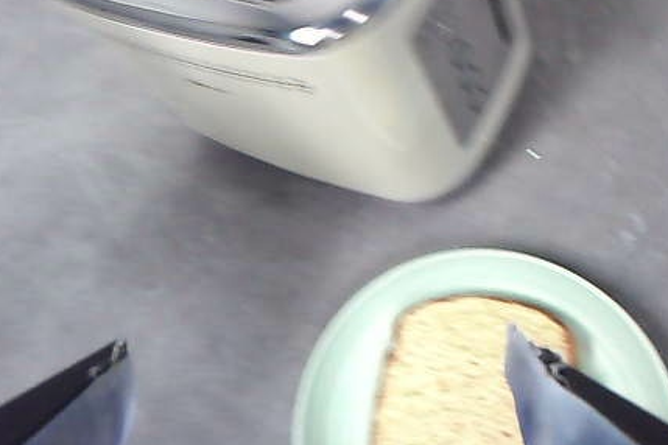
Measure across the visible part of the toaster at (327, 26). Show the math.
Real size ≈ 25.4 cm
Edges: (98, 26), (527, 26)
Size in pixels = 527 − 98 = 429 px
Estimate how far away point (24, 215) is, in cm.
61.5
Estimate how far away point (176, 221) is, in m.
0.542
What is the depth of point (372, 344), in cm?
42.2
